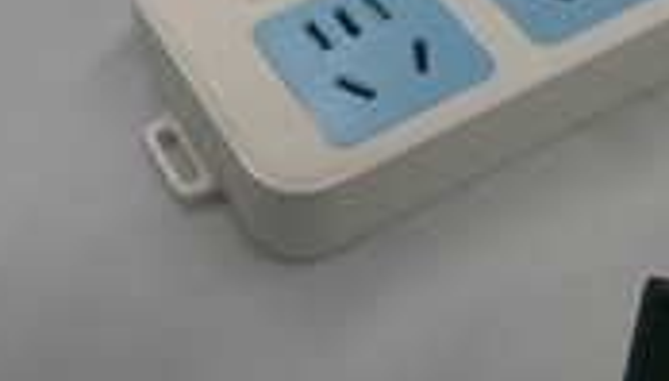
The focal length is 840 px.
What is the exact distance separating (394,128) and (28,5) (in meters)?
0.107

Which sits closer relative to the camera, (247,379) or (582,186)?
(247,379)

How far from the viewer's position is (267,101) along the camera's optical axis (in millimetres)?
160

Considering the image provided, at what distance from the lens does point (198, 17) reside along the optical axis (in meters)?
0.171

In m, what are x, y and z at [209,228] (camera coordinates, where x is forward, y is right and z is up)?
(0.178, -0.027, -0.008)

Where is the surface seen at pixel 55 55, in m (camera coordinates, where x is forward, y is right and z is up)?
(0.200, -0.068, 0.033)

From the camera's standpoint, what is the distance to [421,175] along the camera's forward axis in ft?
0.550

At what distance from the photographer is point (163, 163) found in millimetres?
180

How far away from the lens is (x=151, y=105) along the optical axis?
0.193m

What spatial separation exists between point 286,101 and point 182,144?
0.034 metres

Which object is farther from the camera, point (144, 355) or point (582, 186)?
point (582, 186)

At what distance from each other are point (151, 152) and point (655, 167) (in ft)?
0.336

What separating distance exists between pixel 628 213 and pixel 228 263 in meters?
0.079

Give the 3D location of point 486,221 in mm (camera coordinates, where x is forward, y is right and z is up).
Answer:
(181, 30, -7)

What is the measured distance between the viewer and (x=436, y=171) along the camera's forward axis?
0.555ft

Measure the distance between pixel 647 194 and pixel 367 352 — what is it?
64mm

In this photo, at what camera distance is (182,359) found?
162 millimetres

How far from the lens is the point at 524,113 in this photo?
0.171m

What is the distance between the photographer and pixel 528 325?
0.555 feet

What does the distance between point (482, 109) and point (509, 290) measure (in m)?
0.037
